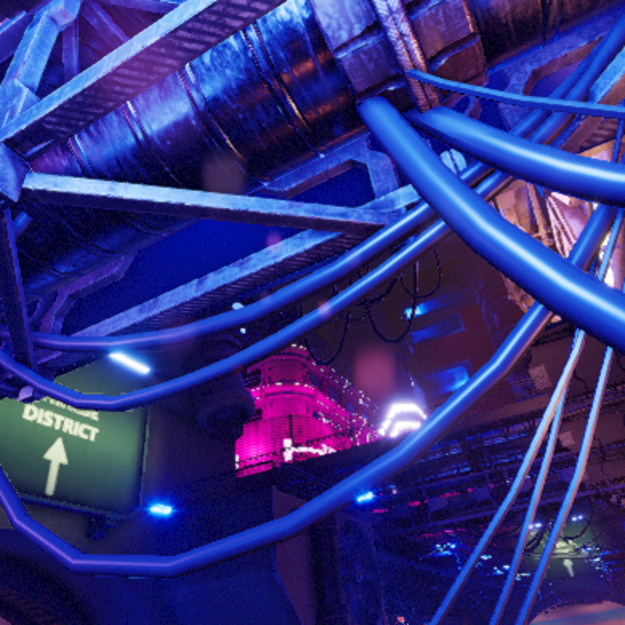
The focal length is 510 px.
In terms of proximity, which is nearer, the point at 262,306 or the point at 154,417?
the point at 262,306

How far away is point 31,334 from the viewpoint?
4.55m

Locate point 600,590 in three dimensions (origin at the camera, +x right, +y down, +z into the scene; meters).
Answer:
(30.08, 28.87, 56.47)

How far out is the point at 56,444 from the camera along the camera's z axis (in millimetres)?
16589

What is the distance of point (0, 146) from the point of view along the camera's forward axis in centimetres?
296

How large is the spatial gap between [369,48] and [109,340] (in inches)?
120

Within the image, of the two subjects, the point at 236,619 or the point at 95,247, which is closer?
the point at 95,247

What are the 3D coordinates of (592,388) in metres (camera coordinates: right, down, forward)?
(6.55, 1.73, 12.32)

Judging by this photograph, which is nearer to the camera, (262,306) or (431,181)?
(431,181)

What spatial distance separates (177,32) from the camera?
2540 mm

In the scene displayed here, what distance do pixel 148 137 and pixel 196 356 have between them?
21.0 metres

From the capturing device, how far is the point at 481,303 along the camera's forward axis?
247ft

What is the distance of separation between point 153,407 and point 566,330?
17.3 m

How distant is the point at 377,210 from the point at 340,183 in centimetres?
130

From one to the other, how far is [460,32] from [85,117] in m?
2.19

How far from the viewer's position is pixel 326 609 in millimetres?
18968

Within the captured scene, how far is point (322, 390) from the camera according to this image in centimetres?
6158

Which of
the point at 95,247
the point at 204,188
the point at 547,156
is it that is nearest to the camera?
the point at 547,156

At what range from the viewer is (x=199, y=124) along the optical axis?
324 cm

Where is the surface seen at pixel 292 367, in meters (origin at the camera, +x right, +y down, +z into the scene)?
(-2.30, 5.87, 57.17)

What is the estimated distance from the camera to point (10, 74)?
3493 millimetres

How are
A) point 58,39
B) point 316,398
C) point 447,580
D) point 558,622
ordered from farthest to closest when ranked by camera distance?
point 558,622 > point 316,398 > point 447,580 > point 58,39

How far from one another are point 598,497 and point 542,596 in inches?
1233
